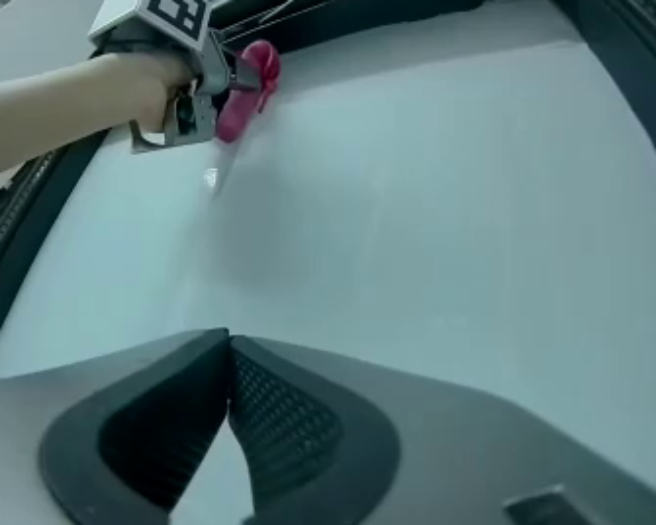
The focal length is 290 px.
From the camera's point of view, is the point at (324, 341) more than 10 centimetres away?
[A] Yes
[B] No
[A]
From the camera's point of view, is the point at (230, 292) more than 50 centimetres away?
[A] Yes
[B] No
[B]
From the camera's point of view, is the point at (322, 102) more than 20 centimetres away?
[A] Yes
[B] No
[A]
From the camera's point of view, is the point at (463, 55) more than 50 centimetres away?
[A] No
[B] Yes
[A]
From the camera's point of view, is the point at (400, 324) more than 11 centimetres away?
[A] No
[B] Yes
[B]
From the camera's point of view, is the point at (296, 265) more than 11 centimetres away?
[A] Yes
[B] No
[A]
